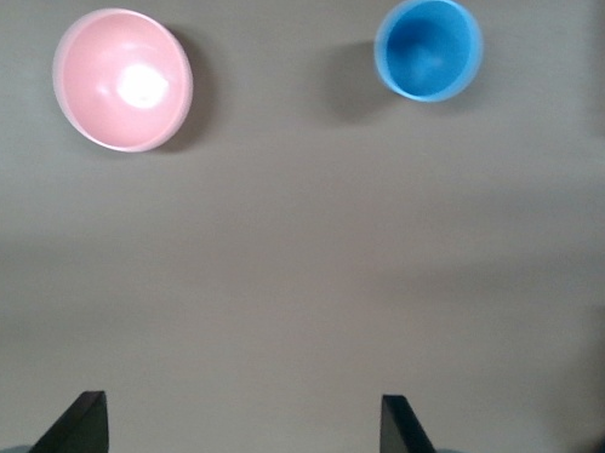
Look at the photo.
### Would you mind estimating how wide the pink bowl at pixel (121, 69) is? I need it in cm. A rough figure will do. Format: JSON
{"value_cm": 14}

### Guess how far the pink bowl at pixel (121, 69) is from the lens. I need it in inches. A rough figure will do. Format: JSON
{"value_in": 20}

